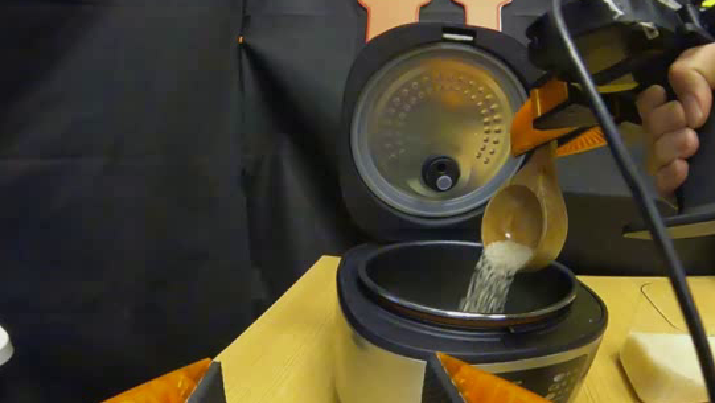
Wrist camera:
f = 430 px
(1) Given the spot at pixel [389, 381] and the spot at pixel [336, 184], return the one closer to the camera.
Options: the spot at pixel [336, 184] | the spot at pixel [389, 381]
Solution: the spot at pixel [389, 381]
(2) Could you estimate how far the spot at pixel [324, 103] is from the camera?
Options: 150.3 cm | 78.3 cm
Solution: 78.3 cm
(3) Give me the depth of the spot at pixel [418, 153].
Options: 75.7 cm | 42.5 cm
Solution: 42.5 cm
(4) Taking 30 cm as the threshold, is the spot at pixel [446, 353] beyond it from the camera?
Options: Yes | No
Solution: No
